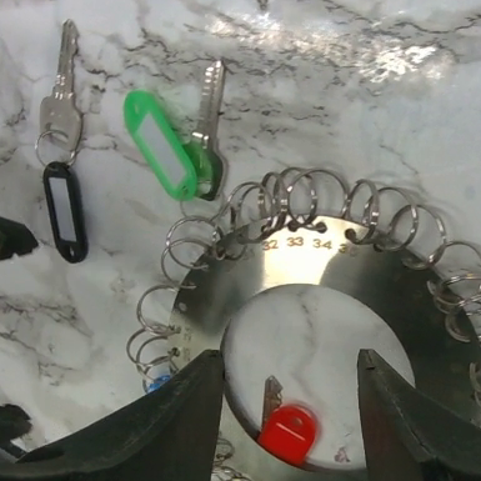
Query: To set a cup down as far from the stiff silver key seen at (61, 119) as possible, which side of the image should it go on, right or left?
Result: right
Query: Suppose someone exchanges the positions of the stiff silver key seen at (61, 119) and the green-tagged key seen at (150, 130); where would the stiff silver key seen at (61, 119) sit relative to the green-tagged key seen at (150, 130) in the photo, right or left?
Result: right
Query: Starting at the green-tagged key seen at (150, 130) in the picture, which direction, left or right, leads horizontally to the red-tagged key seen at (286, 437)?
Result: right
